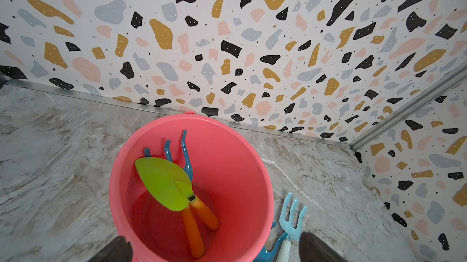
Distance from the claw tips to the green spade seen at (163,181) is estimated at 0.172 m.
Distance from the claw tips to the bucket seen at (241,155) is estimated at 0.203 m.
